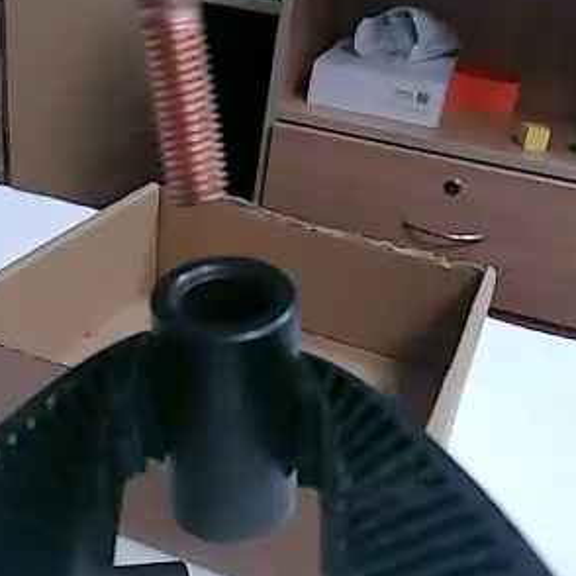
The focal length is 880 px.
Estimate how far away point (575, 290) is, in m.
1.14
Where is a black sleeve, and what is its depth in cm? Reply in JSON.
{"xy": [230, 365], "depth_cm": 11.8}
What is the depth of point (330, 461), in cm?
10.7
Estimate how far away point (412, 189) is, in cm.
116.7
